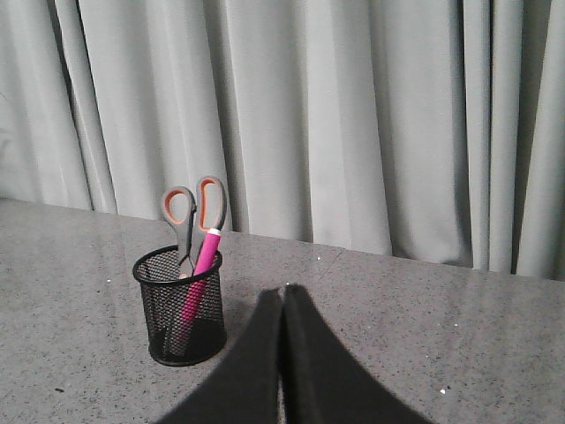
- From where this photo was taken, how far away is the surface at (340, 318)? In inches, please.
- 20.0 in
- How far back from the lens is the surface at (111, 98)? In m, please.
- 0.787 m
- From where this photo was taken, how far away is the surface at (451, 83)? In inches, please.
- 23.2 in
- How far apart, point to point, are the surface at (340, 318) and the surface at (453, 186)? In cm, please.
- 27.1 cm
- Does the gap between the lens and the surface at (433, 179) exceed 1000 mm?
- no
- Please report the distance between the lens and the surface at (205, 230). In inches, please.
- 18.5 in
